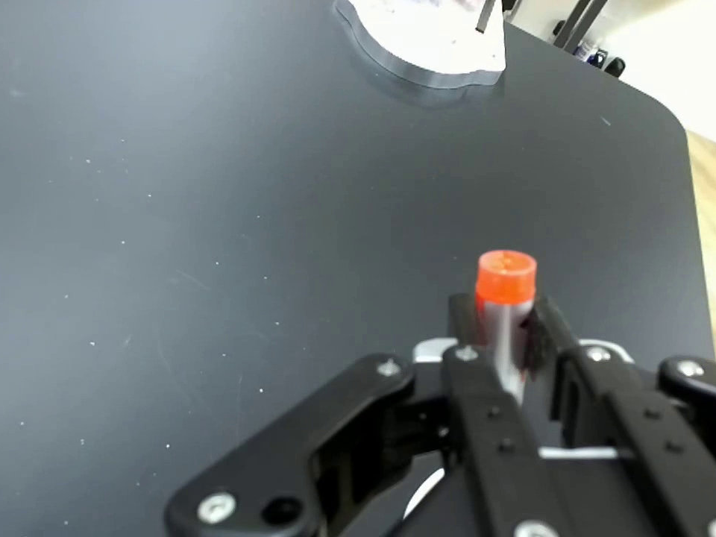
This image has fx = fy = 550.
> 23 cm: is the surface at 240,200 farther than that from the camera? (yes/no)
yes
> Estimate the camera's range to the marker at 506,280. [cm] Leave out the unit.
15
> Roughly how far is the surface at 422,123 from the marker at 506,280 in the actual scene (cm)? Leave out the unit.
38
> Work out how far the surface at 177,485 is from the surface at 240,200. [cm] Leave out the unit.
19
